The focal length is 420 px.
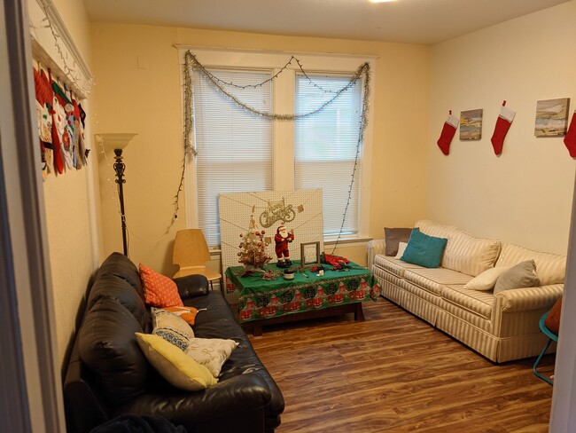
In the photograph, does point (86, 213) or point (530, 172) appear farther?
point (530, 172)

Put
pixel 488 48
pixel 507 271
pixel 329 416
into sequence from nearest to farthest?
1. pixel 329 416
2. pixel 507 271
3. pixel 488 48

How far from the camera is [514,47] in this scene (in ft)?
12.2

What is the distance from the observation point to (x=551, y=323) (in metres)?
2.63

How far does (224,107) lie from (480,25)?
101 inches

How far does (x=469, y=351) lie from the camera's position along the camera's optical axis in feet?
10.9

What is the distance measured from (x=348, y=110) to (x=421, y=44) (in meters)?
1.13

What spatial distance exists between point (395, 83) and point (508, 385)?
324cm

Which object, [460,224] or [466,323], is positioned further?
[460,224]

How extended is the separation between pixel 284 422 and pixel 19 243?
2225 mm

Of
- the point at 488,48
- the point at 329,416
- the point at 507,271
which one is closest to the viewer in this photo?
the point at 329,416

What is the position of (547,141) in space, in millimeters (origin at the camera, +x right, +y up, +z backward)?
(2147, 620, -3469)

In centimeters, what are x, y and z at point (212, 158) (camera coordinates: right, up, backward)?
(-77, 59, -428)

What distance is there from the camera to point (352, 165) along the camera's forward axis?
15.6 ft

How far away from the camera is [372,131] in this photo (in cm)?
470

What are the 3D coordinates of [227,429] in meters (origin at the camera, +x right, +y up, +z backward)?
(-0.26, -0.91, -1.80)

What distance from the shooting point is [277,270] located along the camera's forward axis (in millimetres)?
3943

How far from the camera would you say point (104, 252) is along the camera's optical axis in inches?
155

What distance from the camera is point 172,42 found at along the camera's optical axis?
13.0 ft

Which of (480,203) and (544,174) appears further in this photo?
(480,203)

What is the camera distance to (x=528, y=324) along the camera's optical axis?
10.2 feet

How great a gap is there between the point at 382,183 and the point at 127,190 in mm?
2763

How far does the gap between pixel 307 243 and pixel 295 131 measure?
124 cm
